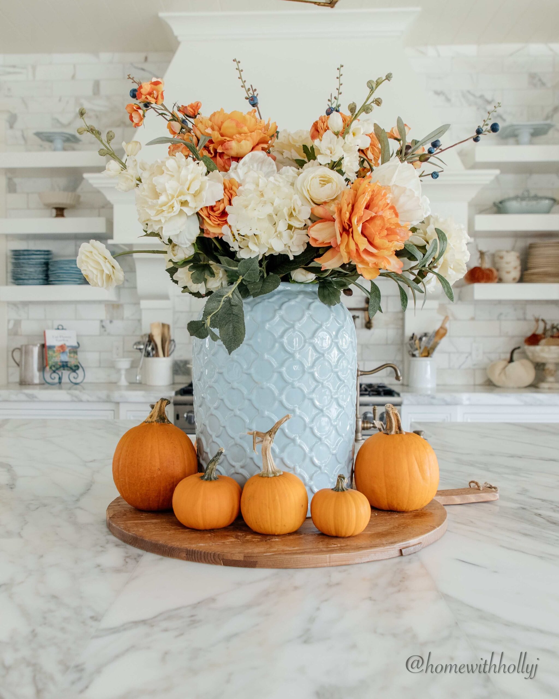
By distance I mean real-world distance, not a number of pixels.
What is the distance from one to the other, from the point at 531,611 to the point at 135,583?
42cm

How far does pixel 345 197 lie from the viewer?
0.62 meters

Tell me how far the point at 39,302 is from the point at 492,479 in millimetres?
3335

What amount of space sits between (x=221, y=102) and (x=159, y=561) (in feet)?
9.49

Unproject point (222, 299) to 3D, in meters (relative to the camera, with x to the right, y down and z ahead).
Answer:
(-0.07, -0.06, 0.68)

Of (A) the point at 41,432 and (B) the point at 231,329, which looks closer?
(B) the point at 231,329

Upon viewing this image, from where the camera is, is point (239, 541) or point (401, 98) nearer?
point (239, 541)

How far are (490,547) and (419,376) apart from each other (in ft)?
8.39

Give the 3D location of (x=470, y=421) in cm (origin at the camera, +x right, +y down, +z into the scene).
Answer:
(105, 39, 302)

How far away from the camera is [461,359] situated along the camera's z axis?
11.8 feet

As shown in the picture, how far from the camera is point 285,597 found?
581 millimetres

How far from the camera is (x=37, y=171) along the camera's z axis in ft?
11.5

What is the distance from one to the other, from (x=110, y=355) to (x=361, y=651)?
3396 millimetres

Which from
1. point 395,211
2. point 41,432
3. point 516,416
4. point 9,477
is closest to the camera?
point 395,211

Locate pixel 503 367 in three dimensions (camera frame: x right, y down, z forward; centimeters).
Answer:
(139, 11, 343)

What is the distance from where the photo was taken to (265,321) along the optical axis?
78 centimetres

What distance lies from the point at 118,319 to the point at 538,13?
3.14 m

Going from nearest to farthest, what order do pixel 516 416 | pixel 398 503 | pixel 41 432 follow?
pixel 398 503, pixel 41 432, pixel 516 416

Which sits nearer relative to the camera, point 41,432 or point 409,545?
point 409,545

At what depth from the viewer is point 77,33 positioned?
3418mm

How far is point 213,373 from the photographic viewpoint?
80cm

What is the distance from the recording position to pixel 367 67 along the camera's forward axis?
10.2ft

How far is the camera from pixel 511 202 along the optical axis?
10.8 feet
